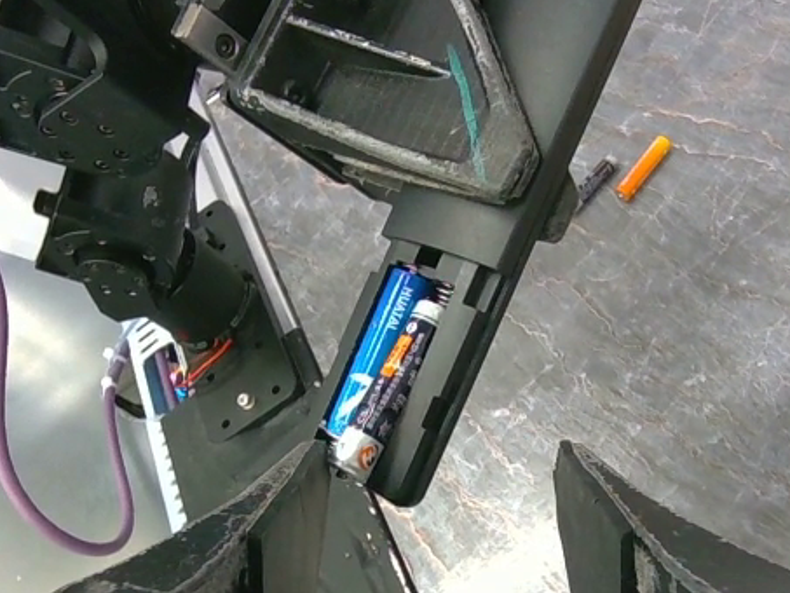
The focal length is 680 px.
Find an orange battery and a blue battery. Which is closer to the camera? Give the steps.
Orange battery: at (642, 166), depth ~ 39.5 cm
Blue battery: at (372, 342), depth ~ 15.7 cm
Compare the depths: 15.7 < 39.5
Closer to the camera: blue battery
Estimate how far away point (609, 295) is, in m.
0.380
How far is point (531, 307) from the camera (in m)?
0.396
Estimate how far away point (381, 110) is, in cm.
16.5
